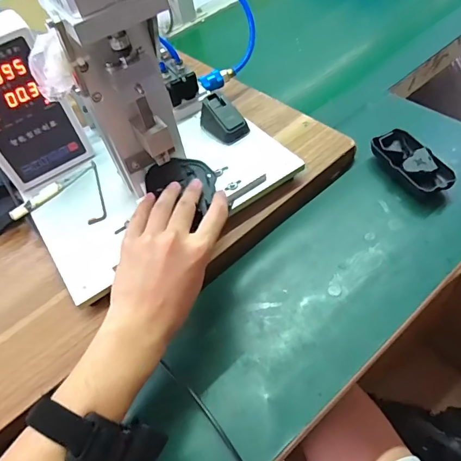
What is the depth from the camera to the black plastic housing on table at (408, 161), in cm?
51.2
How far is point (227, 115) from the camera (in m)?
0.517
